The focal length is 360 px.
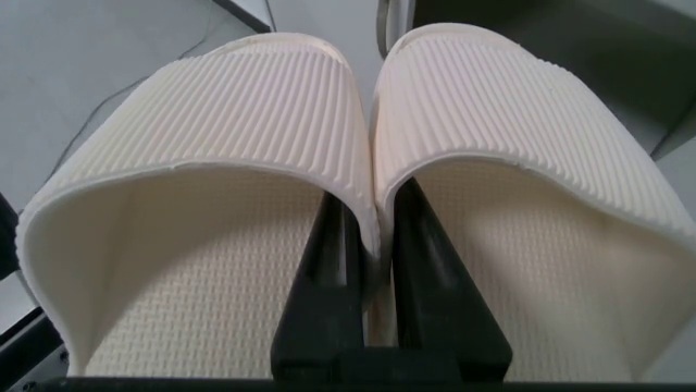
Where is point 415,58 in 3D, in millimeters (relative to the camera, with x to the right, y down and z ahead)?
(28, -54, 141)

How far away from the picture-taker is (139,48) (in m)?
1.417

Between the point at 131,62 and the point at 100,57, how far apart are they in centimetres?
14.7

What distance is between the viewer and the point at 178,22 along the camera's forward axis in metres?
1.445

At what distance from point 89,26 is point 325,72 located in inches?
72.82

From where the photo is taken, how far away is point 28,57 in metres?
1.463

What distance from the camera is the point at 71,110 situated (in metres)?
1.350

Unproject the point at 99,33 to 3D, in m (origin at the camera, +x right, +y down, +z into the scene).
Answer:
(-1.016, -0.666, 1.476)

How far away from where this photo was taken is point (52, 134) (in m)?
1.320

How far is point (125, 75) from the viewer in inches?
54.18

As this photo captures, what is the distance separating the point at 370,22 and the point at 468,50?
0.323 metres

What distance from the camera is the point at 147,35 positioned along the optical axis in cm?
144.0

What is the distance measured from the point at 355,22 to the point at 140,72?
1.245 metres

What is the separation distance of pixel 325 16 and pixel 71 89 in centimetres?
139.3

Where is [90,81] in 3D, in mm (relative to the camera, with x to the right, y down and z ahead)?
(-990, -441, 1388)

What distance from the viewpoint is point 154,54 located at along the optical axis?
139.5 cm

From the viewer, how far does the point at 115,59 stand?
1413 millimetres
